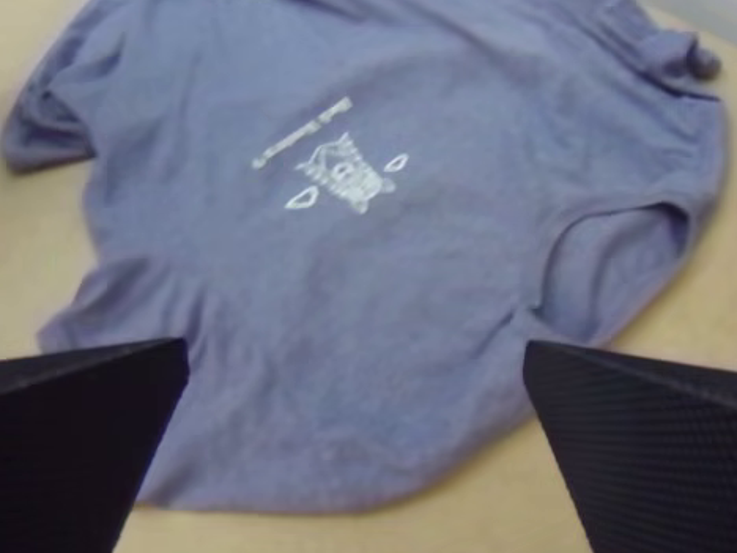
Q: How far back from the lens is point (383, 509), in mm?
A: roughly 266 millimeters
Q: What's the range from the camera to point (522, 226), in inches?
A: roughly 13.3 inches
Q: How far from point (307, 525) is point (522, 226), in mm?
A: roughly 221 millimeters
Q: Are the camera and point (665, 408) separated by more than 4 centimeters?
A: yes
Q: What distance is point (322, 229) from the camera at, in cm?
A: roughly 34.0 centimeters
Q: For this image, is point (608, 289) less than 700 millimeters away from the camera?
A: yes
